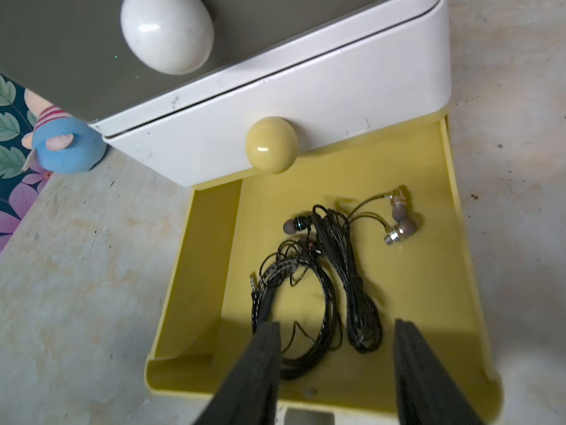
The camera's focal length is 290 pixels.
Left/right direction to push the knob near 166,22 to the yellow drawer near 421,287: right.
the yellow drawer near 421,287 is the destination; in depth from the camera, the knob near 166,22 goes farther
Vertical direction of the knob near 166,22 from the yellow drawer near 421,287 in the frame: up
